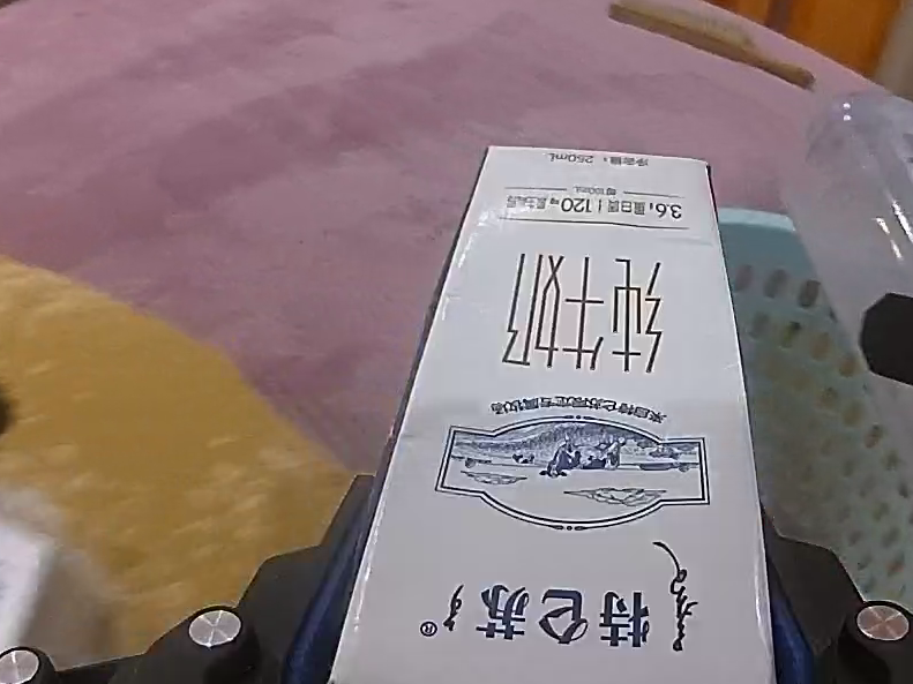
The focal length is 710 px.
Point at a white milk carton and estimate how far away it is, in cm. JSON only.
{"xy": [562, 602], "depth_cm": 8.1}
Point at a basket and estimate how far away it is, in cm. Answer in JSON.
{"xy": [831, 482], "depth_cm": 42.0}
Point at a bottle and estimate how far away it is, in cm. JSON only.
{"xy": [889, 201], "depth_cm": 15.4}
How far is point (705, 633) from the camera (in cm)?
7.8
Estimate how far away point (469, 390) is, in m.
0.11
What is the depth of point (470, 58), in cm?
86.6
